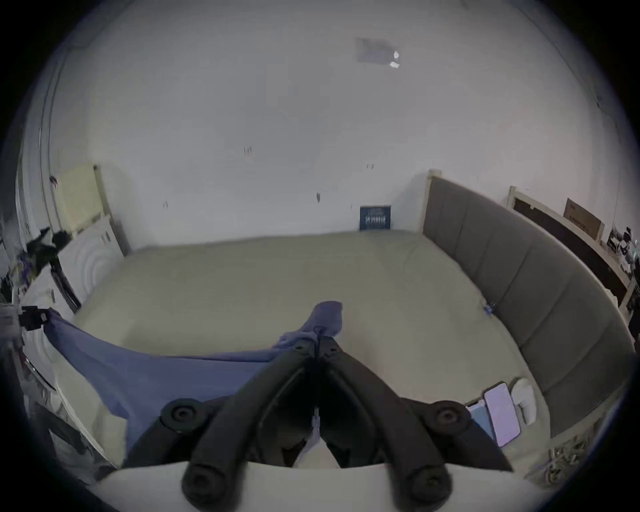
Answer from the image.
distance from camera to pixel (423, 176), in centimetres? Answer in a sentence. The z-distance from the camera to pixel (423, 176) is 85.7 centimetres.
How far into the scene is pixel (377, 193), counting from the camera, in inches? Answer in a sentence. From where the picture was taken, pixel (377, 193) is about 36.2 inches away.
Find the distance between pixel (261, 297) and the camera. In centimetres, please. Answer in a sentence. From the lens, pixel (261, 297) is about 63.1 centimetres away.
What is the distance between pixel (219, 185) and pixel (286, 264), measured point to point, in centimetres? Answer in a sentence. A straight line from pixel (219, 185) to pixel (286, 264) would be 59.7 centimetres long.
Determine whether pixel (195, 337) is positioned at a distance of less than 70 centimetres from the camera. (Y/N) Y
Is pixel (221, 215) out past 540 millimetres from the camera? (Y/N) Y
